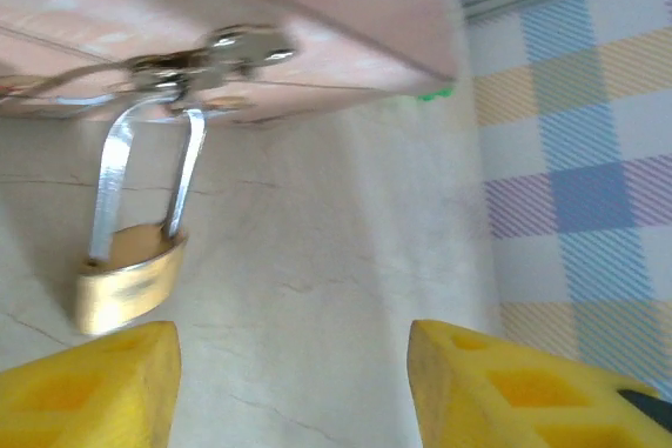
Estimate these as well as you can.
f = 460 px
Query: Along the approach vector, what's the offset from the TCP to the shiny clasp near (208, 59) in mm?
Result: 19
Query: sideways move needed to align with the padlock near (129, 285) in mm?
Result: 42 to the left
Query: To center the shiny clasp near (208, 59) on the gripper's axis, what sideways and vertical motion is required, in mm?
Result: 16 to the left; 53 up
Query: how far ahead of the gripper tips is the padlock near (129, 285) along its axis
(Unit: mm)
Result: 25
